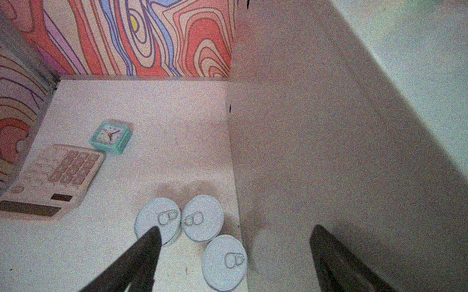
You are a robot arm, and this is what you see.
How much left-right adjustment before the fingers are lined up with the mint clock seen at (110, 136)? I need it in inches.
left: 11.1
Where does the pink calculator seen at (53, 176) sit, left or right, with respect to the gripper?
left
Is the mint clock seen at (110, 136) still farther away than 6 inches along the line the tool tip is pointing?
yes
